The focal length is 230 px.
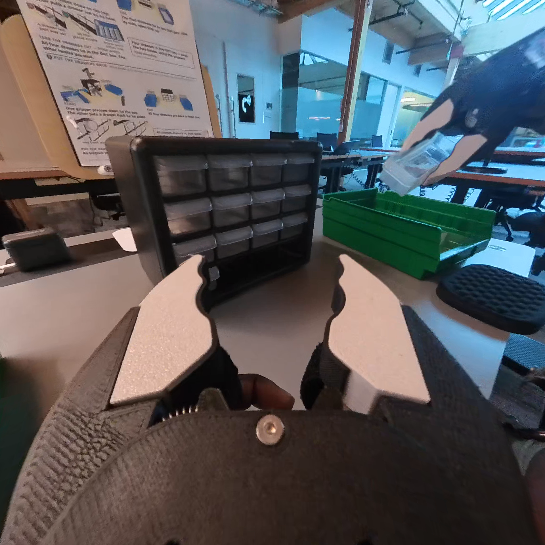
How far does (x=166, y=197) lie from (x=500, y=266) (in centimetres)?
63.2

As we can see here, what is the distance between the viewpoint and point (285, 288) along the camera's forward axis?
386 mm

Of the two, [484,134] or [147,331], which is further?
[484,134]

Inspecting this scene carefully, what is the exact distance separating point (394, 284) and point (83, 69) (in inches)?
26.06

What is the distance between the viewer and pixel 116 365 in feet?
0.219

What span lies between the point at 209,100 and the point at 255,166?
0.390 m

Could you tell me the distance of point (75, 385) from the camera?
62mm

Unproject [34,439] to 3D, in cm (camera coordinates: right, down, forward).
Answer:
(-19.0, 13.3, 18.3)

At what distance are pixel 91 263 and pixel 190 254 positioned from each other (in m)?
0.299

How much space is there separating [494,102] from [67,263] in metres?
0.715

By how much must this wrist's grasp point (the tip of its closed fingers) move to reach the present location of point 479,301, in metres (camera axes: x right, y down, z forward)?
(0.304, 0.052, 0.192)

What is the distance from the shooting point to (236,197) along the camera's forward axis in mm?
298

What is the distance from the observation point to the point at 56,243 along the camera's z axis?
1.405 feet

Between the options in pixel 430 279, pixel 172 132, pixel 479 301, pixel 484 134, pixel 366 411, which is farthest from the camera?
pixel 172 132

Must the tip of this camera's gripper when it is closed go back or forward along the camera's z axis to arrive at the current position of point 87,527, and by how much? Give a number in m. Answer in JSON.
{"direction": "back", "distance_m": 0.106}

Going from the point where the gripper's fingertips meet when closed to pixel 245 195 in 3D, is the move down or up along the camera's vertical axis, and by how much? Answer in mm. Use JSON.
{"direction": "up", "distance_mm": 94}

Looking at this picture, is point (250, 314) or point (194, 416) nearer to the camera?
point (194, 416)

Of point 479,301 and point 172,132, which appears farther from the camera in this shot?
point 172,132

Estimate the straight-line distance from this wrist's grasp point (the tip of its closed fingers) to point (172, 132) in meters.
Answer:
0.515

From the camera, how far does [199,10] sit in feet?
12.149

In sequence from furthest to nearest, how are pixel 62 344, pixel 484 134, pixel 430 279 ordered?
pixel 430 279
pixel 484 134
pixel 62 344

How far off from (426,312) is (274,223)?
0.866 feet

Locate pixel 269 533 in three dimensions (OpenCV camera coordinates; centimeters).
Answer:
(0.0, 4.2, 3.7)

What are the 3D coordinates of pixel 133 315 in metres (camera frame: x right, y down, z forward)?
(-0.051, 0.016, 0.084)

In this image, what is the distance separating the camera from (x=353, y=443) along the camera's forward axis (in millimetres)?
47

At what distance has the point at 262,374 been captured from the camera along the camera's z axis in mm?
243

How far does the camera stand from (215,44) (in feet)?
13.218
